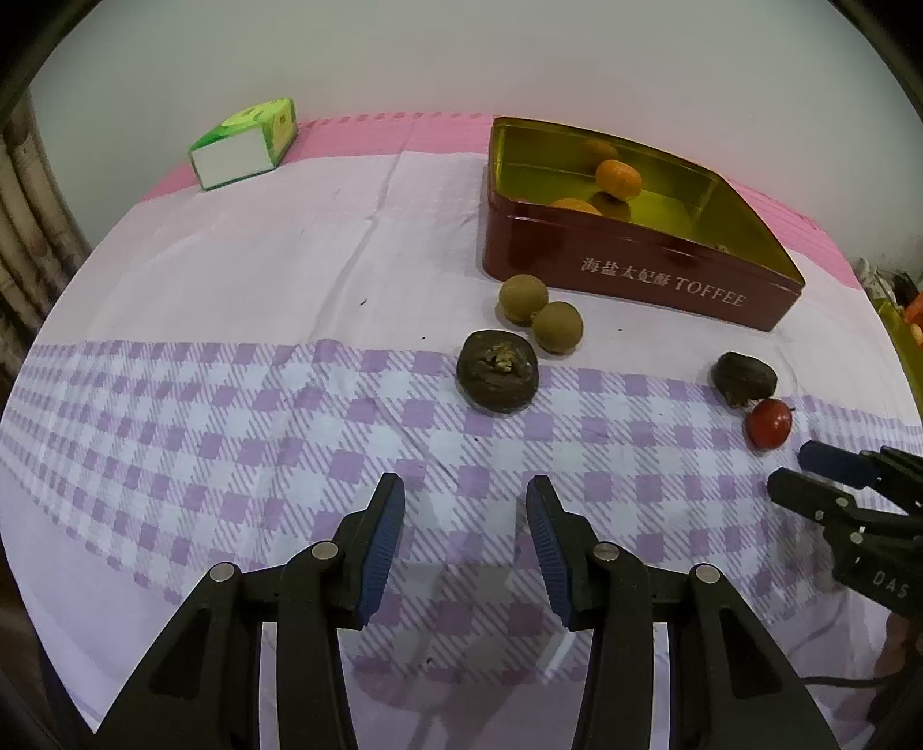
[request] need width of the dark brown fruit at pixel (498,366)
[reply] 3.4 centimeters
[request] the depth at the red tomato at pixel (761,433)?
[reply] 13.7 centimeters
